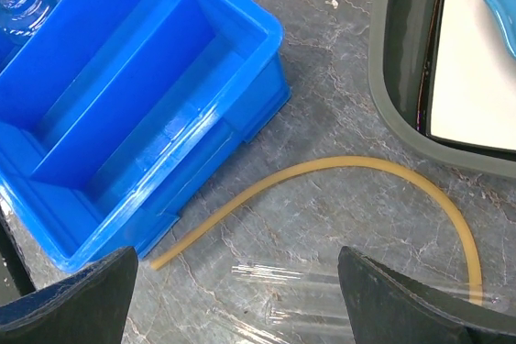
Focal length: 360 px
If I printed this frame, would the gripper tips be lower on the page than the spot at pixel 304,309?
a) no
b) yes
a)
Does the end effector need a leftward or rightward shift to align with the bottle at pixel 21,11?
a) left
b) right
a)
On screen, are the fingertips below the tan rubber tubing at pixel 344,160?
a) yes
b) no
a)
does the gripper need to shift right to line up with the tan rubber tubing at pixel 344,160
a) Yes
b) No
a)
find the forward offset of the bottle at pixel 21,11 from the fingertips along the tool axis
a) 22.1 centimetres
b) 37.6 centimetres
a)
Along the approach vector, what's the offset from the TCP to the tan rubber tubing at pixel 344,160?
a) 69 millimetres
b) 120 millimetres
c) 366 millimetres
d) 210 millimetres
b)
